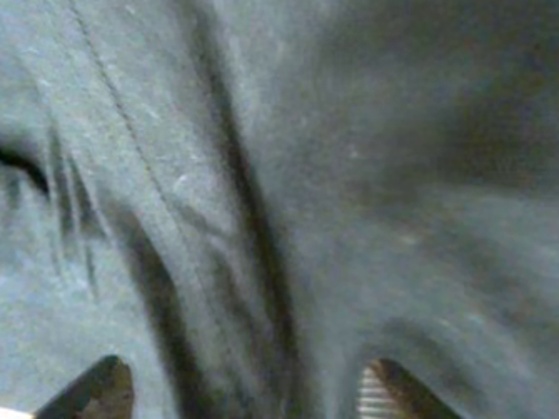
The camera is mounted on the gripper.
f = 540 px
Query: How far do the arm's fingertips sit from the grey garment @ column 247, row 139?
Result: 0.067 m
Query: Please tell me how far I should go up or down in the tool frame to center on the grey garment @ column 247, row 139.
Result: 0.024 m up
